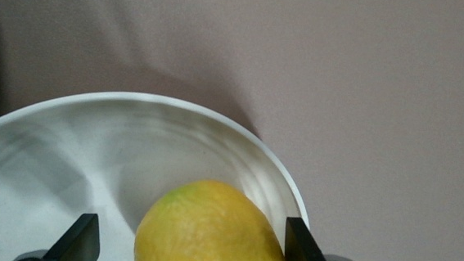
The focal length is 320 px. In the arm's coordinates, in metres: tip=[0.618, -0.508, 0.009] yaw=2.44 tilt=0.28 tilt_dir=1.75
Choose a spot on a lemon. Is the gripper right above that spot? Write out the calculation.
Lemon: pixel (210, 248)
Where the gripper would land: (189, 220)
Gap right in the picture ≈ 0.001 m
Gap up in the picture ≈ 0.020 m (as if seen from straight overhead; perspective puts the point's pixel below the landing spot)
Picture right, in the arm's axes = (cos(yaw), sin(yaw)) = (cos(2.44), sin(2.44)) = (-0.764, 0.645)
Picture up, in the arm's axes = (-sin(yaw), cos(yaw)) = (-0.645, -0.764)
Move = gap right × picture right + gap up × picture up = 0.001 × (-0.764, 0.645) + 0.020 × (-0.645, -0.764) = (-0.014, -0.015) m
Goal = tip + move = (0.618, -0.508) + (-0.014, -0.015) = (0.604, -0.523) m
Distance to move = √((-0.014)² + (-0.015)²) = 0.021 m
Lined up (within 0.02 m)? 0.021 ≥ 0.02, so no
